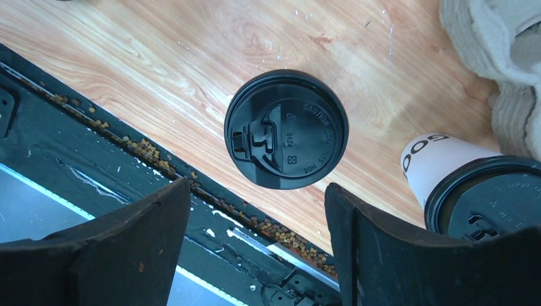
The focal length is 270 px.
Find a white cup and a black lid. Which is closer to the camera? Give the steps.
White cup: at (436, 153), depth: about 24.5 cm
Black lid: at (286, 127), depth: about 18.6 cm
Comparison: 18.6 < 24.5
Answer: black lid
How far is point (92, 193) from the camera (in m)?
0.364
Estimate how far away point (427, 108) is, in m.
0.288
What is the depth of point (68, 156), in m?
0.350
